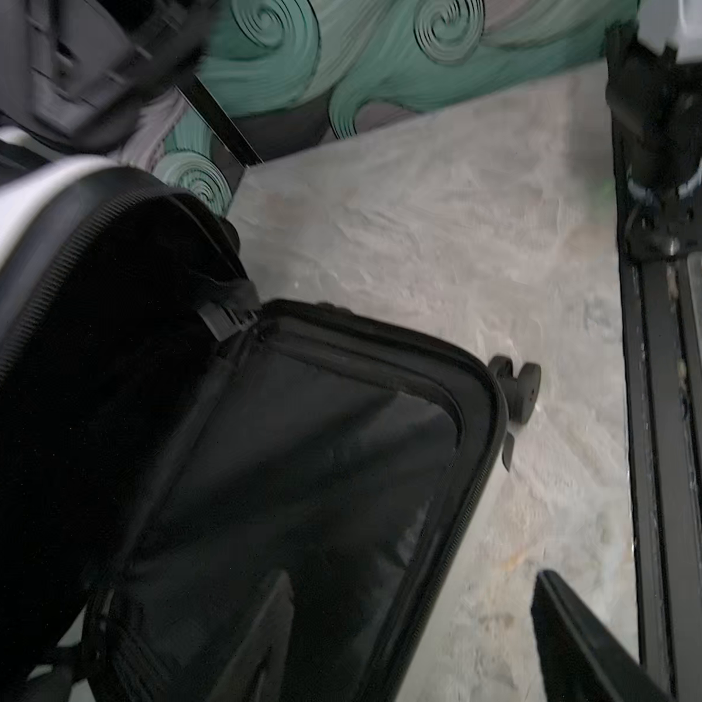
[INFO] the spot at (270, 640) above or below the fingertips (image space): Below.
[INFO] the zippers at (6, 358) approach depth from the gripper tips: 7 centimeters.
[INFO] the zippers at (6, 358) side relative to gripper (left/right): Left.
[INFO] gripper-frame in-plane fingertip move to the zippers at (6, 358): Left by 15 centimeters, then up by 2 centimeters.
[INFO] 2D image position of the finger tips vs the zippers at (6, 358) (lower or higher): Lower.
